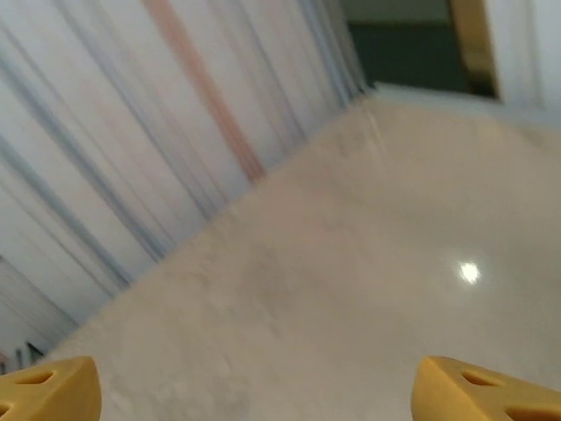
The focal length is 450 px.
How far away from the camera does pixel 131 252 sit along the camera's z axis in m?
0.75

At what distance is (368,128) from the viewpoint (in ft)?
2.42

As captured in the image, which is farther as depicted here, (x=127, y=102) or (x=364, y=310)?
(x=127, y=102)

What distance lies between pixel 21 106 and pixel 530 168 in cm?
65.0

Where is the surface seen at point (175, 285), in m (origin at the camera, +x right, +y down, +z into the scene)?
(-0.152, 0.108, 0.649)

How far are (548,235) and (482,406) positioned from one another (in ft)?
1.47

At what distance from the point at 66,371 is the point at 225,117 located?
0.72 meters

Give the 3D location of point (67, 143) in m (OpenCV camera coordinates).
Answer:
(-0.313, -0.098, 0.647)

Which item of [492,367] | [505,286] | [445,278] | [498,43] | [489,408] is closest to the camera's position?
[489,408]

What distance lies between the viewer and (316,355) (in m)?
0.46

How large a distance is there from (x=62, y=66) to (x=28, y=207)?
20.9cm

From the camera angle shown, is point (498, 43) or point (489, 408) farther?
point (498, 43)

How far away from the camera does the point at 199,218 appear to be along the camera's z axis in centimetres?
80.3

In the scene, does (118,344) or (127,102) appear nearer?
(118,344)

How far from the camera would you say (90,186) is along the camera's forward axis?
2.243ft

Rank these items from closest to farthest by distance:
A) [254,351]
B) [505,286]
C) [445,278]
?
[505,286], [445,278], [254,351]

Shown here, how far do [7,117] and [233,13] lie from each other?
37.2cm

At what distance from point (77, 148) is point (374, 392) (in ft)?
1.72

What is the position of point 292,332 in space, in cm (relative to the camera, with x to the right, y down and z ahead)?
(1.2, 13.4, 50.0)

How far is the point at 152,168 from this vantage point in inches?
28.67

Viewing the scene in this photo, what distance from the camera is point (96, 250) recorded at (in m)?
0.72

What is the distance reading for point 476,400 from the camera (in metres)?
0.07

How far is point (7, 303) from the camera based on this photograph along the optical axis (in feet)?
2.19
